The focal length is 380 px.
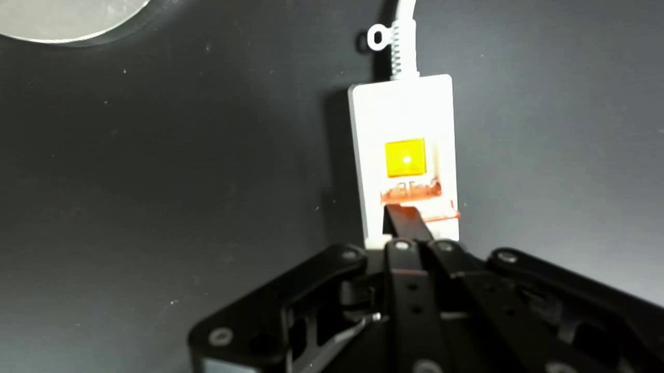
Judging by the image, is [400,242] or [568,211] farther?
[568,211]

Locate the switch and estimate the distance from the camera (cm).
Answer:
[405,160], 19.7 cm

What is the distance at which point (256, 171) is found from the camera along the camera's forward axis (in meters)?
0.230

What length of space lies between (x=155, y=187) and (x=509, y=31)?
22.7 cm

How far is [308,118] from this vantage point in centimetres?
22.4

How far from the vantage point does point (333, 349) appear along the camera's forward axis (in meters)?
0.113

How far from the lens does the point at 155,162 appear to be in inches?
8.86

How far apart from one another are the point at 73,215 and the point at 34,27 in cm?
10.5

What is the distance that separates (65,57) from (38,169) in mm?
67

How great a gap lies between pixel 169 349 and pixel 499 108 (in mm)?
264

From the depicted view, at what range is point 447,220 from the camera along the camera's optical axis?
0.194m

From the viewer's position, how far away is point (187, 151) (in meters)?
0.224

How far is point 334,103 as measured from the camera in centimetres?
22.3

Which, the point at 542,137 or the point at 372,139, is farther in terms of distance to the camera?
the point at 542,137

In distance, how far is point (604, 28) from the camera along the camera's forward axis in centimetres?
22.2

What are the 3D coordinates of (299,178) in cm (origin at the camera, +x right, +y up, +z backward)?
(-2.1, 0.6, -23.3)

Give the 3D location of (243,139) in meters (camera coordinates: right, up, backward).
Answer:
(-0.053, 0.029, -0.225)

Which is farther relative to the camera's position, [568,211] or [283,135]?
[568,211]
